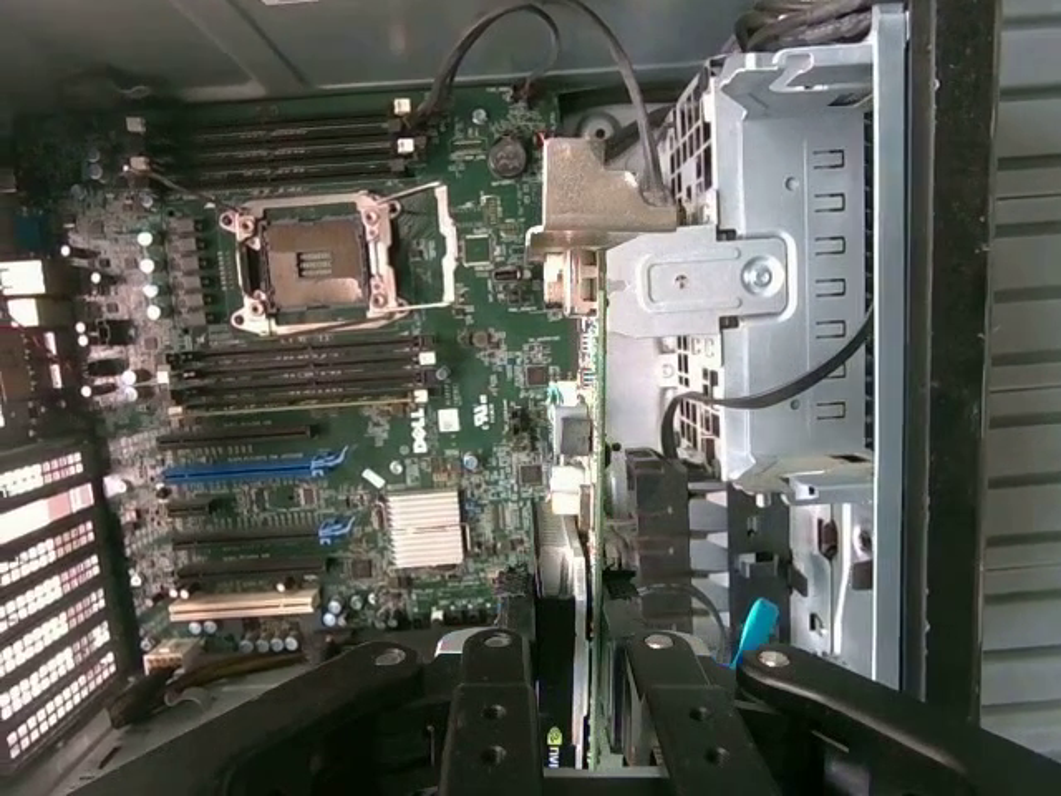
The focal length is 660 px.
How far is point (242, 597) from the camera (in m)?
0.39
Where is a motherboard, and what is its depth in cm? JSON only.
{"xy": [340, 388], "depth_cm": 37.8}
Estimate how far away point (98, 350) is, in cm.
37.2
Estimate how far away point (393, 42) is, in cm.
30.5
